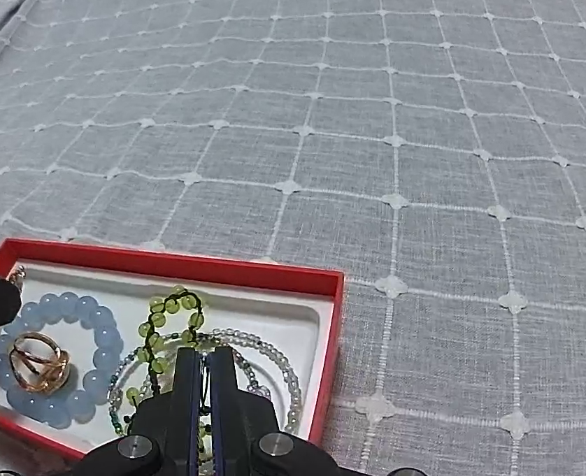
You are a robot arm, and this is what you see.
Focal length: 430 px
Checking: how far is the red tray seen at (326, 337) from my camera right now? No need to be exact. 16 centimetres.
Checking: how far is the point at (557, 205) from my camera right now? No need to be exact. 27 centimetres.
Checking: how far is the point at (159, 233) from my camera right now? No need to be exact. 27 centimetres.
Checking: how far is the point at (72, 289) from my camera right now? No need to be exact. 19 centimetres.
